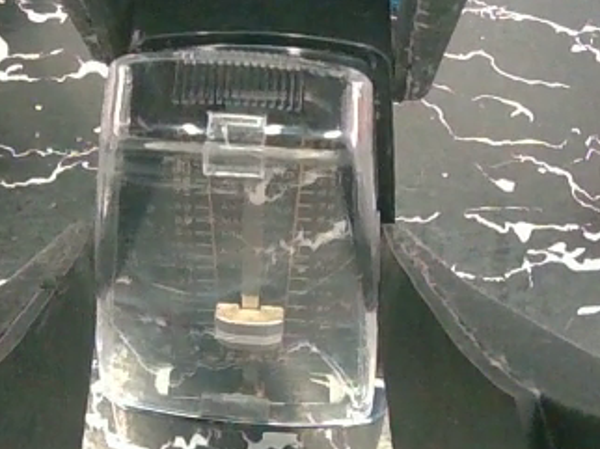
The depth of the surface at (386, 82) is 113 millimeters.
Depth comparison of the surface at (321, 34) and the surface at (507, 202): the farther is the surface at (507, 202).
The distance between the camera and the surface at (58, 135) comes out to 309 millimeters.
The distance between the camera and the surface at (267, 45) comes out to 108 millimeters.
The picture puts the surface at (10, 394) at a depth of 83 millimeters.
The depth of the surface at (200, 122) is 108 millimeters.
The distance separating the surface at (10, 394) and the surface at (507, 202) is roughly 263 millimeters.
